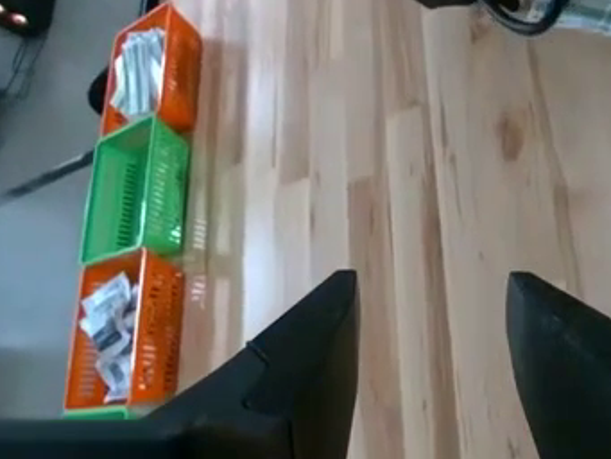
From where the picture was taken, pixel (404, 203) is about 18.2 in away.
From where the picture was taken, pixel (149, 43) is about 27.1 in away.
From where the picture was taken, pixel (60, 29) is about 131.3 in away.
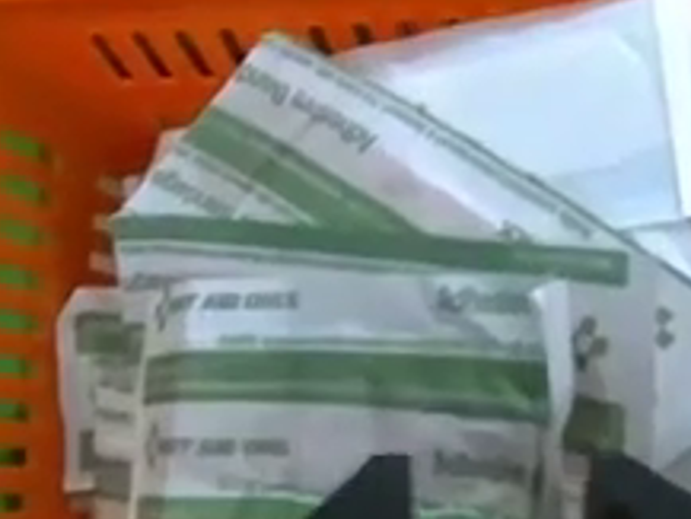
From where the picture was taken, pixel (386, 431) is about 5.2 in away.
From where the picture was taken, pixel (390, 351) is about 5.2 in away.
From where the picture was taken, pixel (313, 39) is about 6.1 in away.
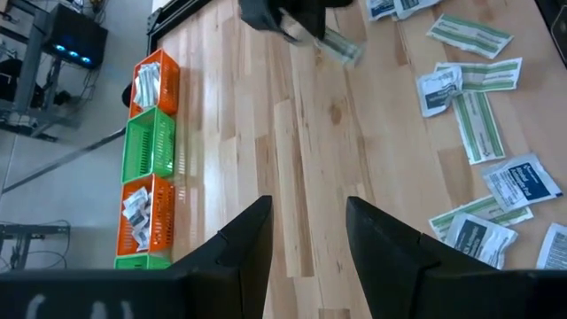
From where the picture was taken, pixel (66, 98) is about 136.1 in away.
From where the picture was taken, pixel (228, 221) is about 19.4 in away.
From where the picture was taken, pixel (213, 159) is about 21.6 in away.
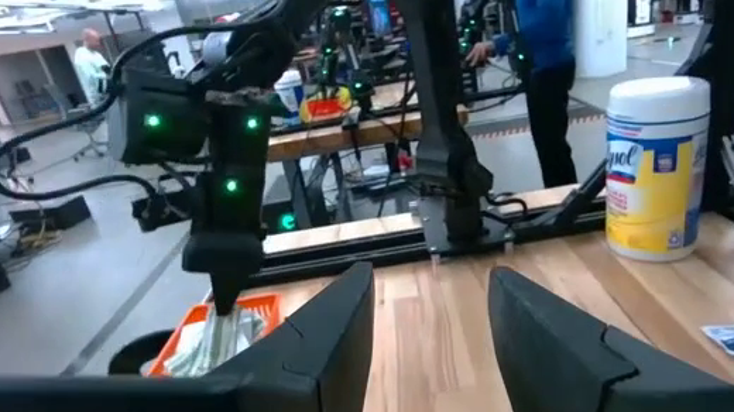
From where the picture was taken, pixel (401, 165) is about 120.4 in away.
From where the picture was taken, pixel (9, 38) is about 192.7 in away.
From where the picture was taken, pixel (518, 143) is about 135.9 in away.
